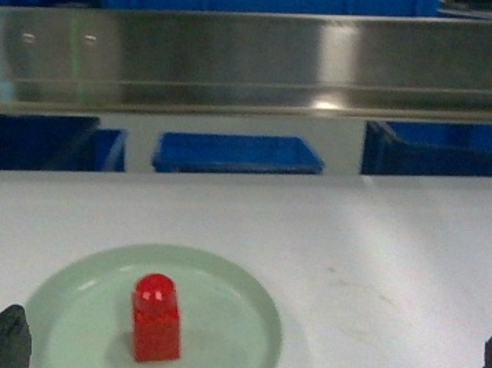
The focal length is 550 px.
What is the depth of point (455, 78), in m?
0.53
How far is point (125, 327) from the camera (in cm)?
38.7
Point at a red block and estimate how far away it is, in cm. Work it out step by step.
Pixel: (154, 319)
Endpoints: (156, 273), (156, 360)
Span in the image = 360 - 273 = 87 px
Real span ~ 5.9 cm
Depth = focal length * real span / span in the image = 550 * 5.9 / 87 = 37.3 cm
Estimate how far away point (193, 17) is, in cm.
49.1
